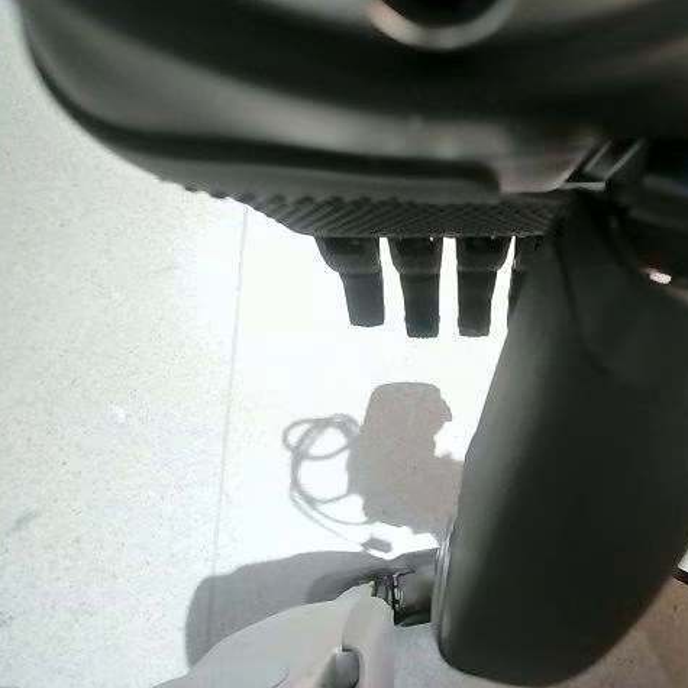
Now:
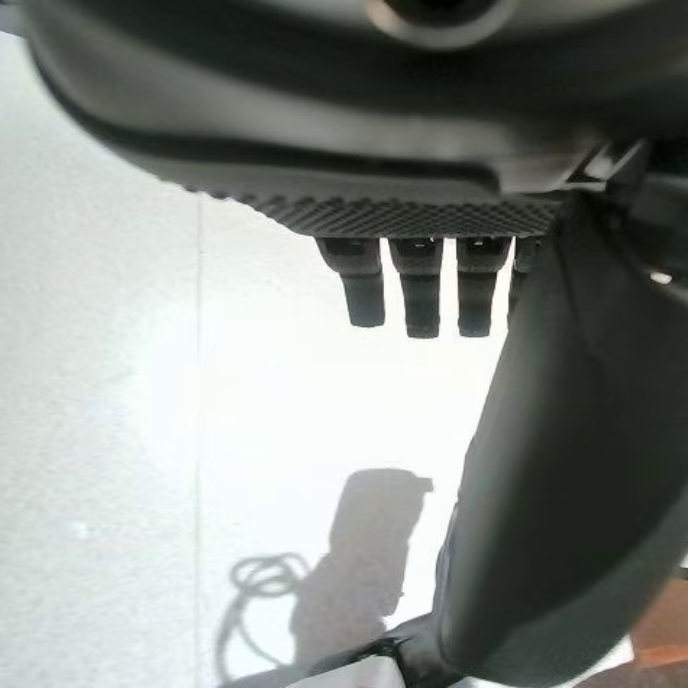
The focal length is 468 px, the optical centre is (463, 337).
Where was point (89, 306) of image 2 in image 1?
[139, 190]
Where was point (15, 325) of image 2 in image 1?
[68, 200]
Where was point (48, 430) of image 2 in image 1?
[95, 313]
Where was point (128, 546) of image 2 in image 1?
[161, 437]
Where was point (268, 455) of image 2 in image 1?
[300, 372]
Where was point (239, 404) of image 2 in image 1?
[277, 316]
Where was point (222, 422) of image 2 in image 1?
[259, 331]
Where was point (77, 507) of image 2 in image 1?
[117, 392]
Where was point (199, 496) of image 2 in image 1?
[230, 400]
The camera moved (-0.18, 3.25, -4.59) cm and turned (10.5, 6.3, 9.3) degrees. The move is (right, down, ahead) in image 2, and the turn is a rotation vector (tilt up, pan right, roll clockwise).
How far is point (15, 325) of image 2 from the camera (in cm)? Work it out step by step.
Same point in image 1: (68, 200)
Lens distortion: small
Corrected for the turn = (68, 200) rotated by (-10.5, -6.3, -9.3) degrees = (-29, 354)
Disparity in x = -29 − 15 = -44 px
Pixels from centre = -29 − 463 = -492 px
Depth = (focal length × move right − pixels from centre × move ahead) ÷ disparity = (468 × (-0.18) − (-492) × (-4.59)) ÷ (-44) = (-84.24 − 2258.28) ÷ (-44) = -2342.52 ÷ (-44) = 53.2 cm
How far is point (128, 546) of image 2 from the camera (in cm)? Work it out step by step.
Same point in image 1: (161, 437)
Lens distortion: small
Corrected for the turn = (161, 437) rotated by (-10.5, -6.3, -9.3) degrees = (88, 606)
Disparity in y = 606 − 546 = 60 px
Pixels from centre = 606 − 337 = 269 px
Depth = (focal length × move down − pixels from centre × move ahead) ÷ disparity = (468 × 3.25 − 269 × (-4.59)) ÷ 60 = (1521 − (-1234.71)) ÷ 60 = 2755.71 ÷ 60 = 45.9 cm
